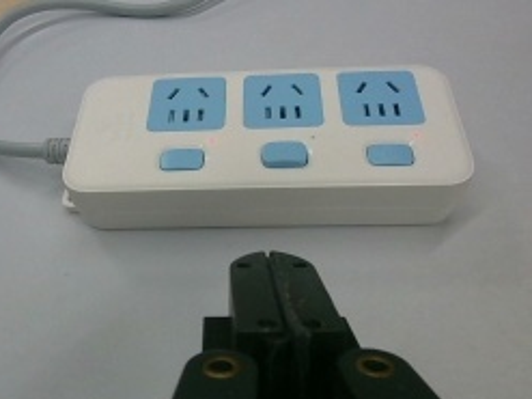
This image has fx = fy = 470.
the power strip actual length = 16.5 cm.
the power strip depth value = 19.0 cm.
